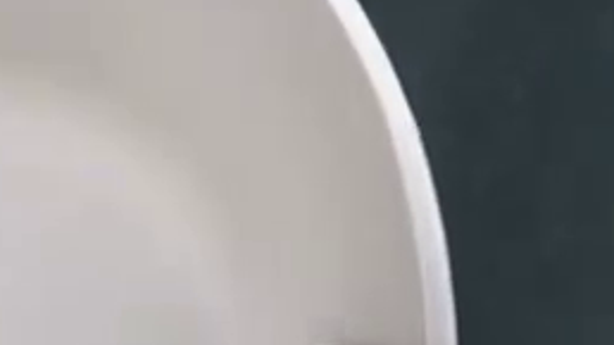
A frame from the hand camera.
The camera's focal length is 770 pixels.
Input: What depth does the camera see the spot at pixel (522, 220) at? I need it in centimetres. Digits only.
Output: 15.5
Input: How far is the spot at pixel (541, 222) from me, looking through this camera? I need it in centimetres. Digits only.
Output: 15.5
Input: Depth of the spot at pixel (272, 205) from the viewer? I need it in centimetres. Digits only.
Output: 12.3
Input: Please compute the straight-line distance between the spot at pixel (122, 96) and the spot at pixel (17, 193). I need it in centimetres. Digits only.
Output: 2.7
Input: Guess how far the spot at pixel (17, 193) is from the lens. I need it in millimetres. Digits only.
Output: 141
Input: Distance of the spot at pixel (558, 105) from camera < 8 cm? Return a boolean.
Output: false
